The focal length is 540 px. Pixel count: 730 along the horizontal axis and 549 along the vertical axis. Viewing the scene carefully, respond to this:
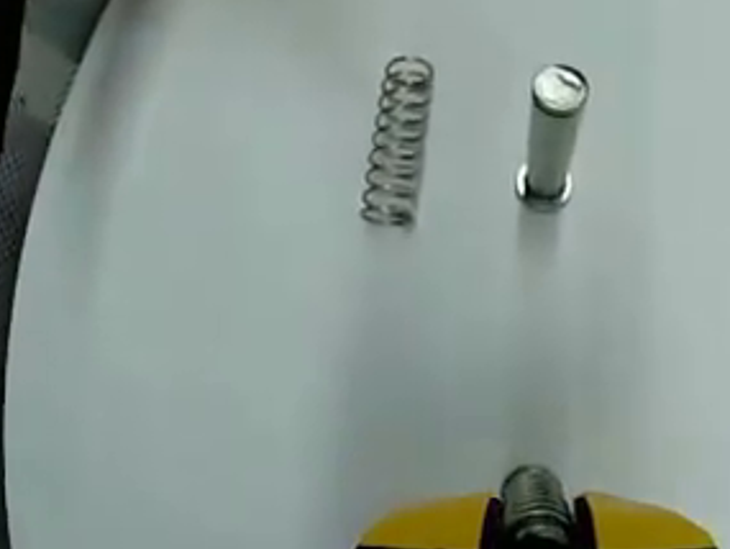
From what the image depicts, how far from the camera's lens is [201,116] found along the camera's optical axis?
7.41 inches

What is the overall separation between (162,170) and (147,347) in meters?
0.062

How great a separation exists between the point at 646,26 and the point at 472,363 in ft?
0.422

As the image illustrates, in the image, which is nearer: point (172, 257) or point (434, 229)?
point (434, 229)

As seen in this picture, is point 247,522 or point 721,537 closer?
point 721,537

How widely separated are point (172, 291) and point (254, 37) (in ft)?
0.317

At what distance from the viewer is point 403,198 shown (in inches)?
6.34

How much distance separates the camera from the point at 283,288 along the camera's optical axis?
0.541ft

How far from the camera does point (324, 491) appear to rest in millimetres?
149

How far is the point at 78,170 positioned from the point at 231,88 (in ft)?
0.249

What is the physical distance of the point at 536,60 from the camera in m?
0.162

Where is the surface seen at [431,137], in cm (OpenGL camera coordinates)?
(2.0, 4.2, -16.4)

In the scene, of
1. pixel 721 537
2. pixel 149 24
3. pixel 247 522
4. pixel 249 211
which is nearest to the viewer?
pixel 721 537

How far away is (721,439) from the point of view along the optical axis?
123 mm

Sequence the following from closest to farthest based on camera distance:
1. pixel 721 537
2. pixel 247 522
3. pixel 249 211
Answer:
pixel 721 537 → pixel 247 522 → pixel 249 211

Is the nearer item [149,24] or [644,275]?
[644,275]

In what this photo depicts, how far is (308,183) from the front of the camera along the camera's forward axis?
6.72 inches

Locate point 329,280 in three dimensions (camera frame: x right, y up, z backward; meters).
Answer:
(-0.011, -0.002, -0.162)

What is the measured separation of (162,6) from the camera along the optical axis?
0.211 meters

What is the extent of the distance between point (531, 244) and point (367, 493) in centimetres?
8.5

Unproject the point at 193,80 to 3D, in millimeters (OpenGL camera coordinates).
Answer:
(-70, 72, -194)

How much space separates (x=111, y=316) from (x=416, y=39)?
0.143 meters

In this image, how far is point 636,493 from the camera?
0.416 feet
